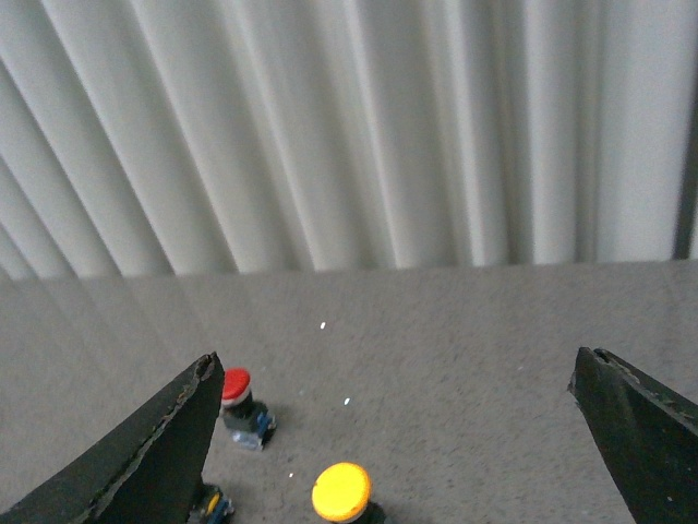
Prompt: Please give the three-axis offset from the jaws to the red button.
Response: 0.112 m left, 0.219 m down and 0.214 m forward.

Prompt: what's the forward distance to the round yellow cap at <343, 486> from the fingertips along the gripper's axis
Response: Approximately 0.094 m.

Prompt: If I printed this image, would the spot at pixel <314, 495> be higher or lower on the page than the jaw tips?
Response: The spot at pixel <314, 495> is lower in the image.

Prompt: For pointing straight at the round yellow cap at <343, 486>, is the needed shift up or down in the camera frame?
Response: Down.

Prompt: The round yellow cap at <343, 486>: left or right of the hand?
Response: Looks like left.

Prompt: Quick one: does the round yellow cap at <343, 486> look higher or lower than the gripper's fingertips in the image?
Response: The round yellow cap at <343, 486> is lower in the image.

